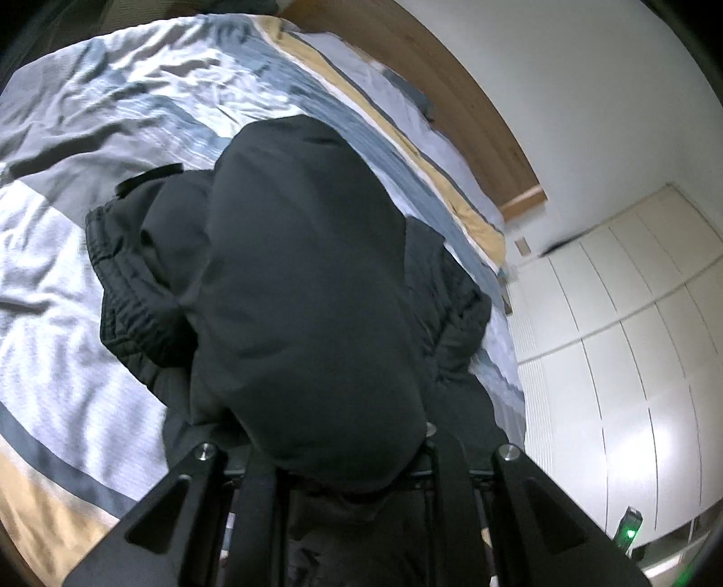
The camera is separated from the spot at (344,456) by 62mm.
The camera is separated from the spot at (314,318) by 63mm.
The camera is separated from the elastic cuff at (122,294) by 109mm.
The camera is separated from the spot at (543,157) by 1240mm.
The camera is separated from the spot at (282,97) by 487mm.
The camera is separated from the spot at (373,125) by 856mm.
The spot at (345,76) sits 850mm from the camera.
